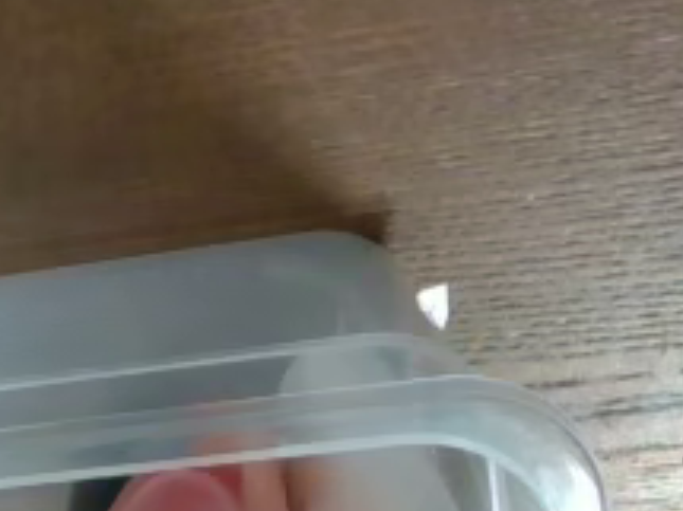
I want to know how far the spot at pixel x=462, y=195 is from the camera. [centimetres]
23.2 centimetres, roughly.

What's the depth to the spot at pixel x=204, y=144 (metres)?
Close to 0.221 metres.

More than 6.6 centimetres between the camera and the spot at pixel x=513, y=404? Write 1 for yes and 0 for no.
1

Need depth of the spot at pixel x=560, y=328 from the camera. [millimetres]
Roughly 246 millimetres.

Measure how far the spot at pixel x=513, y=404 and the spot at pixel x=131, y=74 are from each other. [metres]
My estimate is 0.114 metres.

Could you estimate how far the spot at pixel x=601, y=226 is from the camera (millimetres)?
Depth: 238 millimetres.

